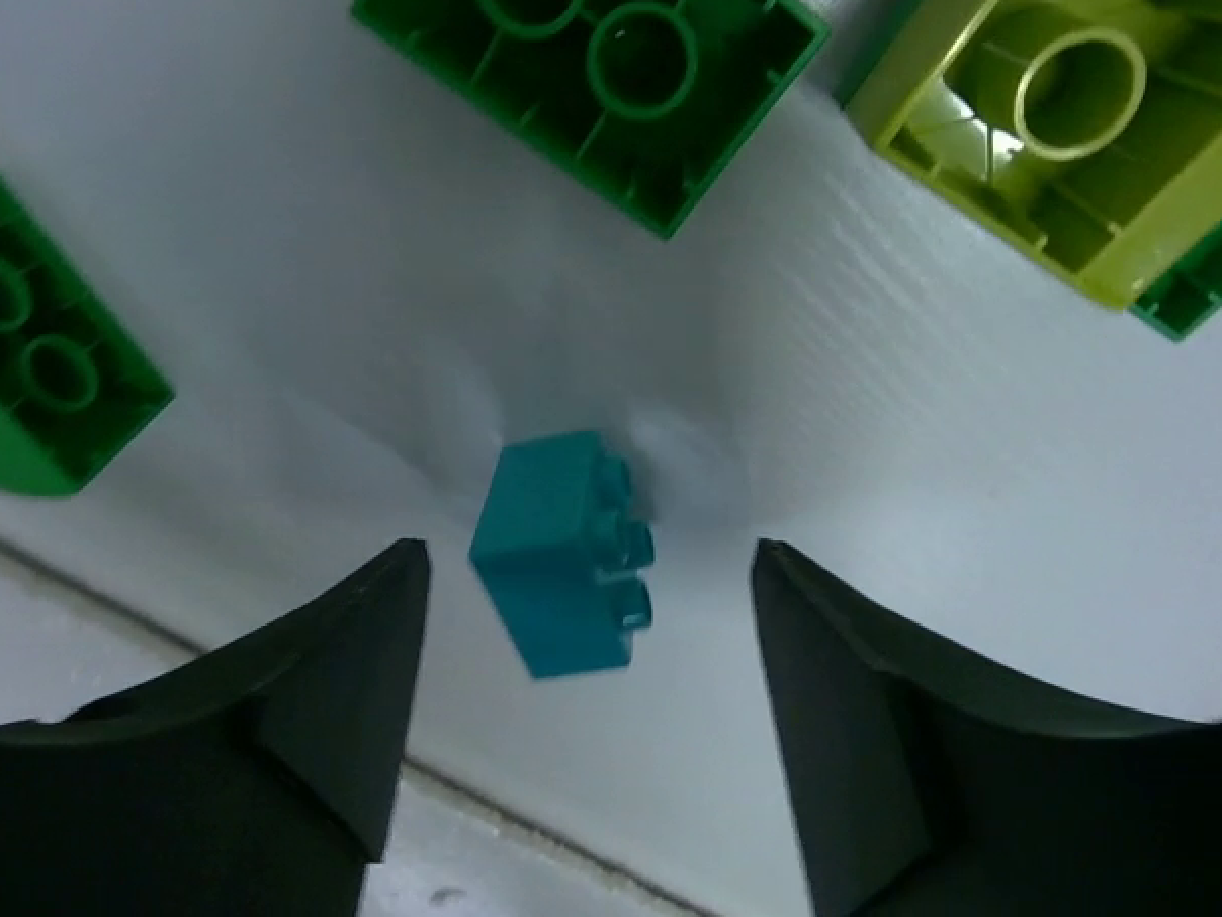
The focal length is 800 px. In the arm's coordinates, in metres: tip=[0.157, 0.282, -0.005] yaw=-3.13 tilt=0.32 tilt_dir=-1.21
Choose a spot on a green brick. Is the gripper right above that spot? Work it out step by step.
Green brick: at (636, 61)
Where the gripper would land: (588, 556)
Offset right in the image ≈ 0.007 m
Offset up in the image ≈ 0.085 m
Image right, in the arm's axes = (cos(yaw), sin(yaw)) = (cos(-3.13), sin(-3.13)) = (-1.000, -0.012)
Image up, in the arm's axes = (-sin(yaw), cos(yaw)) = (0.012, -1.000)
Move = offset right × image right + offset up × image up = 0.007 × (-1.000, -0.012) + 0.085 × (0.012, -1.000) = (-0.006, -0.085) m
Target = tip + move = (0.157, 0.282) + (-0.006, -0.085) = (0.151, 0.197) m
Length of the move = √((-0.006)² + (-0.085)²) = 0.085 m
Lined up (within 0.02 m)? 0.085 ≥ 0.02, so no
